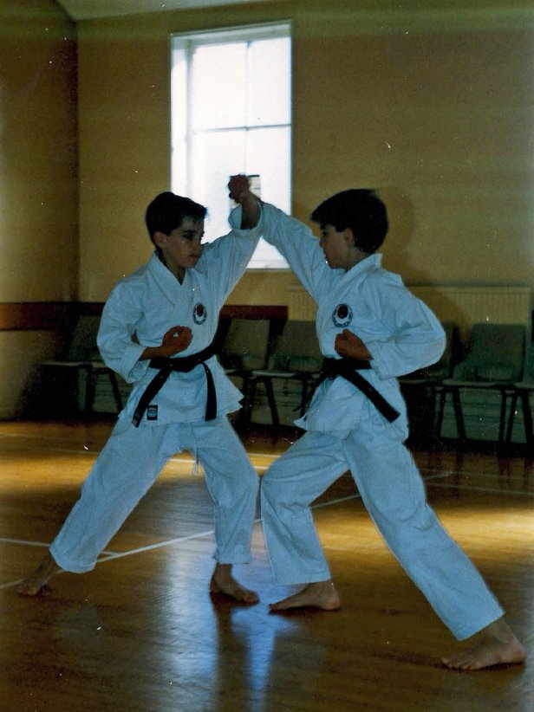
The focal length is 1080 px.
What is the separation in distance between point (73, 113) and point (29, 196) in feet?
2.93

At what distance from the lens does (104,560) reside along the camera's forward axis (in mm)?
3557

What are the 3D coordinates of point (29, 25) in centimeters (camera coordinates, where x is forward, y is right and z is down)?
(855, -188, -261)

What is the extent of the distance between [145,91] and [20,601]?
6399 millimetres

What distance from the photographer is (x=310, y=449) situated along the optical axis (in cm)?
276

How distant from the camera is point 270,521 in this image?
2818 millimetres

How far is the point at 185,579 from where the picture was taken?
10.8 ft

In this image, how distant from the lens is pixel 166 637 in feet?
8.77

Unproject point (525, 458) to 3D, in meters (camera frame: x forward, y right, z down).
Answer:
(6.33, 1.51, 0.60)

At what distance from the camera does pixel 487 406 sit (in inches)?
286

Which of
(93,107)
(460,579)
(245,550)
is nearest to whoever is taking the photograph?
(460,579)

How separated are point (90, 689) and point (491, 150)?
5.78 meters

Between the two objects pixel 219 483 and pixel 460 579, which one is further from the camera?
pixel 219 483

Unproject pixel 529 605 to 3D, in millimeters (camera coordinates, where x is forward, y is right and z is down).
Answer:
(3053, 739, 703)

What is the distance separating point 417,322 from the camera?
2535mm

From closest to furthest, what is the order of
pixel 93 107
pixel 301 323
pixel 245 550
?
pixel 245 550 < pixel 301 323 < pixel 93 107

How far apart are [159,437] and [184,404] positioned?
12cm

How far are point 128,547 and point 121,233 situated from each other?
18.1 ft

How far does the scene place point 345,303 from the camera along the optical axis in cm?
266

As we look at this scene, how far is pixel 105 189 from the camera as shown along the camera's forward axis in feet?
29.6

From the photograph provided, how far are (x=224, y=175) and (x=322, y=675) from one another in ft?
21.8

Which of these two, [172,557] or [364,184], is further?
[364,184]

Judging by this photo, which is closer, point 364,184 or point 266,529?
point 266,529
